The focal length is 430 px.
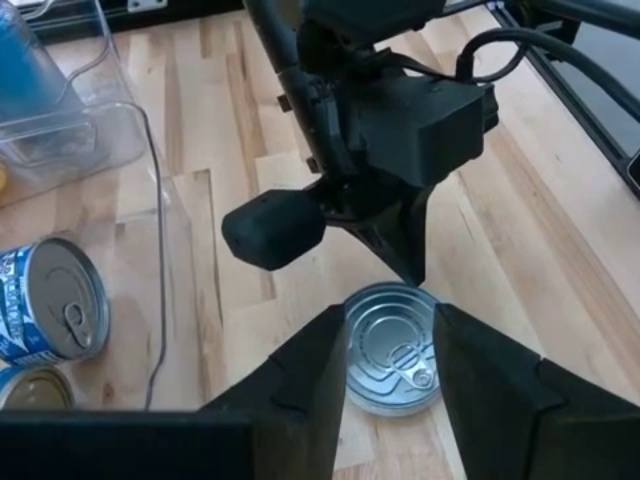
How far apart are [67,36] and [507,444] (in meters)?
0.688

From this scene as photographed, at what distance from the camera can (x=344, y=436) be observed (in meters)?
0.278

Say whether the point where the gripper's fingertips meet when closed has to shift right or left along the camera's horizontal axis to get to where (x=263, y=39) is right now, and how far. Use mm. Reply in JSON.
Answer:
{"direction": "left", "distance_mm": 48}

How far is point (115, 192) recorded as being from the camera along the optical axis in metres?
0.423

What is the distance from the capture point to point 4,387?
0.242 metres

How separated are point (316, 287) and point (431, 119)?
189 mm

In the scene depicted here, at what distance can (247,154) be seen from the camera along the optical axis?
0.433m

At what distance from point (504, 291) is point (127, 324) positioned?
0.292m

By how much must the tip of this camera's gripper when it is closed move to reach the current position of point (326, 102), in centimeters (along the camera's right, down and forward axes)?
(-1.5, -9.1, 11.5)

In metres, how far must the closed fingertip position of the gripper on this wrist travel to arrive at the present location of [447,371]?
0.020

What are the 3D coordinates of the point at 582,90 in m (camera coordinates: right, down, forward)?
(0.276, -0.158, 0.432)

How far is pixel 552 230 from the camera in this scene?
34.4 centimetres

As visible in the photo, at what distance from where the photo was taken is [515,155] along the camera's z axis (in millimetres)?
393

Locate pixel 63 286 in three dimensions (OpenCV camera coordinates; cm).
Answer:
(-17.3, 3.1, 30.4)

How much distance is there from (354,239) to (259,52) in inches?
11.65

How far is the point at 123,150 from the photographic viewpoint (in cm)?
45.3

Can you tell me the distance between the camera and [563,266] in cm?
32.5

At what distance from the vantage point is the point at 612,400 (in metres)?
0.058

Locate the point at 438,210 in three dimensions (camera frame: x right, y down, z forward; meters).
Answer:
(0.103, -0.026, 0.369)

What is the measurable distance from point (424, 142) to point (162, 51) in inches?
18.72

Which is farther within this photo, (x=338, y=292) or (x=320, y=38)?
(x=338, y=292)

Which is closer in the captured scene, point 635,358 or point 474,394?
point 474,394

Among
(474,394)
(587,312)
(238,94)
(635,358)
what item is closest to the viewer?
(474,394)

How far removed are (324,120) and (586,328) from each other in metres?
0.237

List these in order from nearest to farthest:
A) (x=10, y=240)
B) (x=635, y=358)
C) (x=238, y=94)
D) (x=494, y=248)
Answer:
1. (x=635, y=358)
2. (x=494, y=248)
3. (x=10, y=240)
4. (x=238, y=94)

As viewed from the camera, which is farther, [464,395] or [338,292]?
[338,292]

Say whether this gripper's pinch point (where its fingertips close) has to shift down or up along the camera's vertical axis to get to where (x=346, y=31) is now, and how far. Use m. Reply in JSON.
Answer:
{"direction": "up", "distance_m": 0.099}
